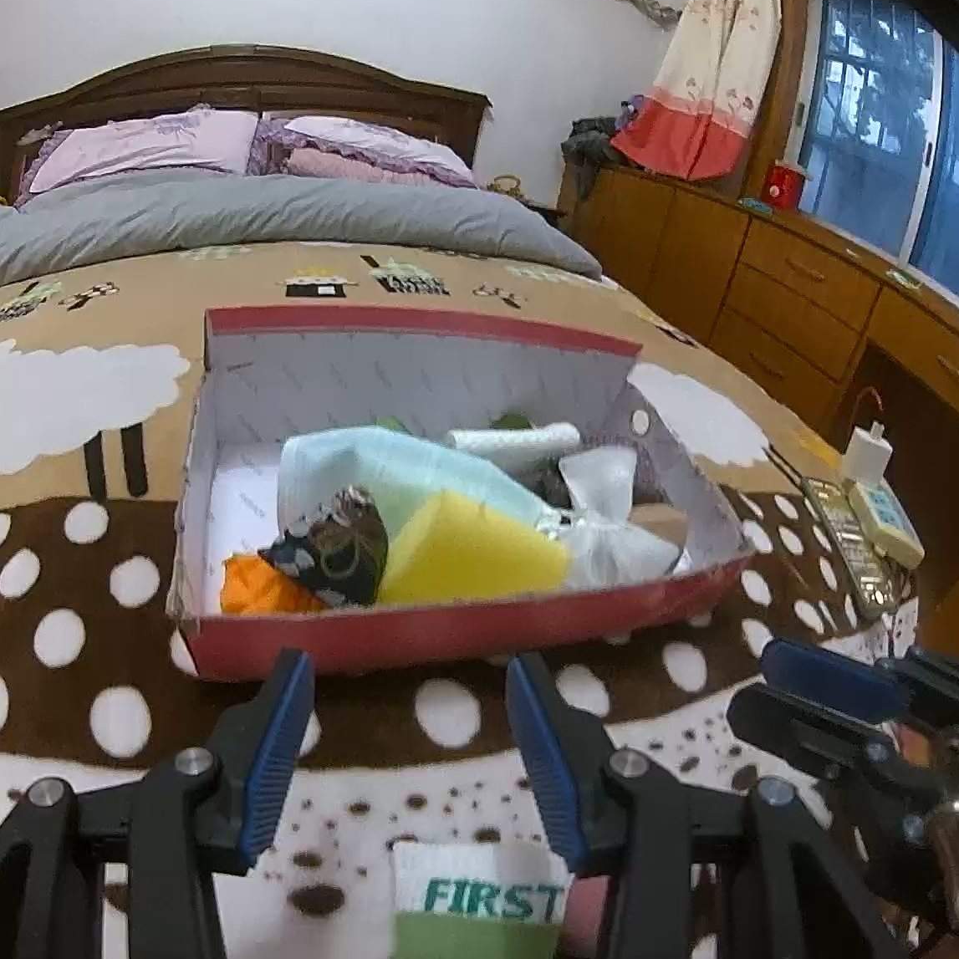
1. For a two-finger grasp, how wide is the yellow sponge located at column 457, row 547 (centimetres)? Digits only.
3.8
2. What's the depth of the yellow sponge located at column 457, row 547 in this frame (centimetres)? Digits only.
18.2
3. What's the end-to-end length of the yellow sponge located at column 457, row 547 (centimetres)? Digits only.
6.4
